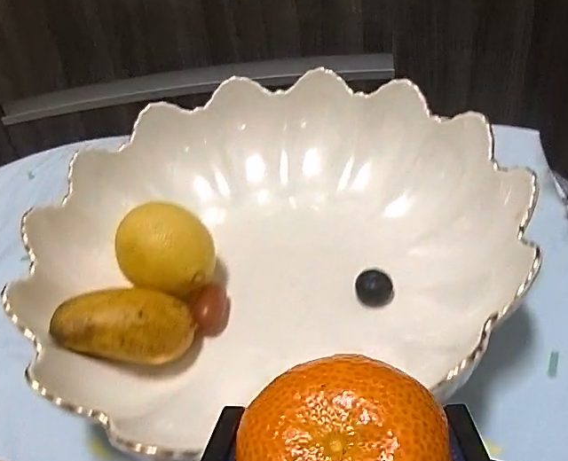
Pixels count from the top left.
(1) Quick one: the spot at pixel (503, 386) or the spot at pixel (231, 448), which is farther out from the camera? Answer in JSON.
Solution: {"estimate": "spot at pixel (503, 386)"}
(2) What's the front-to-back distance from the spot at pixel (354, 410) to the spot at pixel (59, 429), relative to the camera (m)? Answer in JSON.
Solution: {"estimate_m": 0.178}
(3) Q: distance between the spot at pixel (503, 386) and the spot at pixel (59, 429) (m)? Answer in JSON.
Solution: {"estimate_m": 0.236}
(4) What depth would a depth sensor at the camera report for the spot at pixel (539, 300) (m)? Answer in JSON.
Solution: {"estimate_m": 0.278}
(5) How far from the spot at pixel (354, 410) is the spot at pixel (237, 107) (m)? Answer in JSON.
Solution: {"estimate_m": 0.321}
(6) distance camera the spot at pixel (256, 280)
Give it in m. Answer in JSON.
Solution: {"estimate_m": 0.326}
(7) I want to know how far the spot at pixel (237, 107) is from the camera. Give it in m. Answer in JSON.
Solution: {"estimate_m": 0.386}
